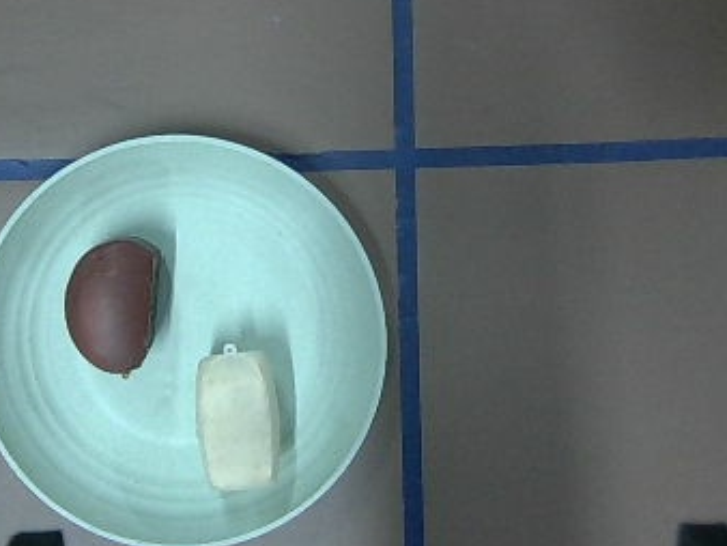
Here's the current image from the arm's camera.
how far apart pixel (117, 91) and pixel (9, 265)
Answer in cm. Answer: approx. 10.1 cm
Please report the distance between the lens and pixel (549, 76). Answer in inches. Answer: approx. 19.6 in
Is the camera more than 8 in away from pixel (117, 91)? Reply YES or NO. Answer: YES
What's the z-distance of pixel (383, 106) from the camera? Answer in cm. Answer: approx. 49.4 cm
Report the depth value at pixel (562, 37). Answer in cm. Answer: approx. 49.5 cm
